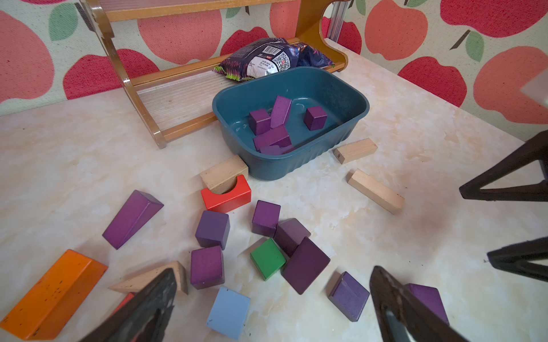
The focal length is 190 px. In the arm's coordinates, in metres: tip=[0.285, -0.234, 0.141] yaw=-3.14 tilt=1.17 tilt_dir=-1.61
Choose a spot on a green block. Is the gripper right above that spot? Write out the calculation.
Green block: at (268, 261)
Spot straight below the gripper: (259, 308)
Gap right in the picture ≈ 0.009 m
Gap up in the picture ≈ 0.039 m
Picture right, in the arm's axes = (cos(yaw), sin(yaw)) = (cos(-3.14), sin(-3.14)) = (-1.000, -0.002)
Picture up, in the arm's axes = (-sin(yaw), cos(yaw)) = (0.002, -1.000)
Move = gap right × picture right + gap up × picture up = 0.009 × (-1.000, -0.002) + 0.039 × (0.002, -1.000) = (-0.009, -0.039) m
New position = tip + move = (0.285, -0.234) + (-0.009, -0.039) = (0.276, -0.273) m
Length of the move = √((-0.009)² + (-0.039)²) = 0.040 m
Lined up (within 0.02 m)? 0.040 ≥ 0.02, so no
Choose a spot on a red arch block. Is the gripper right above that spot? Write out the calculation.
Red arch block: at (226, 196)
Spot straight below the gripper: (259, 308)
Gap right in the picture ≈ -0.045 m
Gap up in the picture ≈ 0.104 m
Picture right, in the arm's axes = (cos(yaw), sin(yaw)) = (cos(-3.14), sin(-3.14)) = (-1.000, -0.002)
Picture up, in the arm's axes = (-sin(yaw), cos(yaw)) = (0.002, -1.000)
Move = gap right × picture right + gap up × picture up = -0.045 × (-1.000, -0.002) + 0.104 × (0.002, -1.000) = (0.045, -0.104) m
New position = tip + move = (0.285, -0.234) + (0.045, -0.104) = (0.330, -0.338) m
Length of the move = √(0.045² + (-0.104)²) = 0.113 m
Lined up (within 0.02 m)? 0.113 ≥ 0.02, so no
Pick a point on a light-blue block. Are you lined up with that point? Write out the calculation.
Light-blue block: at (227, 311)
Spot straight below the gripper: (259, 308)
Gap right in the picture ≈ -0.028 m
Gap up in the picture ≈ -0.005 m
Picture right, in the arm's axes = (cos(yaw), sin(yaw)) = (cos(-3.14), sin(-3.14)) = (-1.000, -0.002)
Picture up, in the arm's axes = (-sin(yaw), cos(yaw)) = (0.002, -1.000)
Move = gap right × picture right + gap up × picture up = -0.028 × (-1.000, -0.002) + (-0.005) × (0.002, -1.000) = (0.028, 0.005) m
New position = tip + move = (0.285, -0.234) + (0.028, 0.005) = (0.313, -0.229) m
Length of the move = √(0.028² + 0.005²) = 0.028 m
Lined up (within 0.02 m)? 0.028 ≥ 0.02, so no
